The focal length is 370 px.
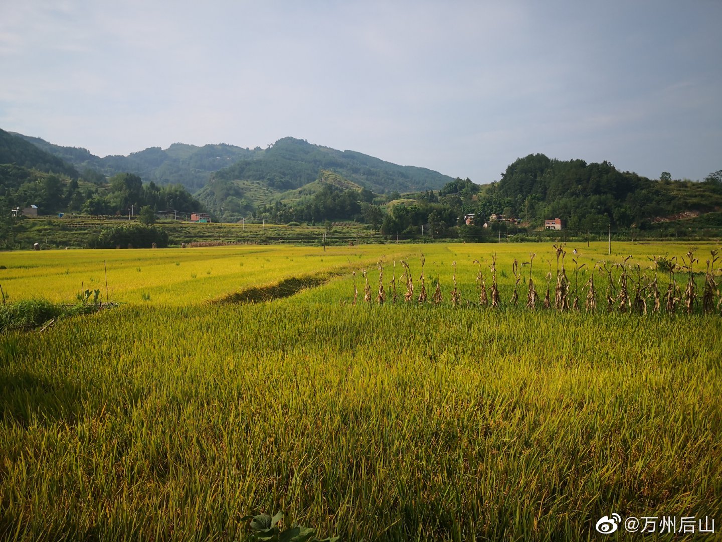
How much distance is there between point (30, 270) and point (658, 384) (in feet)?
54.6

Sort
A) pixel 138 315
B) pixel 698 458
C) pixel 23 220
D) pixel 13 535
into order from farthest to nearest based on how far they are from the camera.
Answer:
pixel 23 220 > pixel 138 315 > pixel 698 458 > pixel 13 535

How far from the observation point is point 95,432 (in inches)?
88.6

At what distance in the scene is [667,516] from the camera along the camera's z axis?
5.28 ft

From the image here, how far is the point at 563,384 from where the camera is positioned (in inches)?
117

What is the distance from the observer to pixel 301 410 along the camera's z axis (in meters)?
2.52

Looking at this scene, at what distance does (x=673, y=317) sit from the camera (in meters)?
6.16

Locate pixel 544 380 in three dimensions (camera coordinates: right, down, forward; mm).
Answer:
(1516, 906, 3043)

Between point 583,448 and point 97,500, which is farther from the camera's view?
point 583,448

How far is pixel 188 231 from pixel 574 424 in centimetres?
5739

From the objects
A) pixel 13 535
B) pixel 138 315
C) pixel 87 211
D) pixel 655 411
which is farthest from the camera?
pixel 87 211

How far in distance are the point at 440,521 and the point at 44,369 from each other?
12.3 feet

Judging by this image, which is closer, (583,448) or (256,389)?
(583,448)

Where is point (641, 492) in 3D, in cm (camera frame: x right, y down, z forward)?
(136, 108, 179)

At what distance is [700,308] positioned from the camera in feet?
24.7

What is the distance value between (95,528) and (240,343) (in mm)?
3018

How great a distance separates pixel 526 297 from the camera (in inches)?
363

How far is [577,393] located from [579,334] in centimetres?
252

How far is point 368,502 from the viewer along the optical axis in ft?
5.35

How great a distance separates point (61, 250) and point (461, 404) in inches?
1011

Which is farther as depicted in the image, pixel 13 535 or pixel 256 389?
pixel 256 389

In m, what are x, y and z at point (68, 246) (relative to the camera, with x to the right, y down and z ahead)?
(-19.40, -1.61, 24.39)

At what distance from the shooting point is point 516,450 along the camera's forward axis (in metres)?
2.01
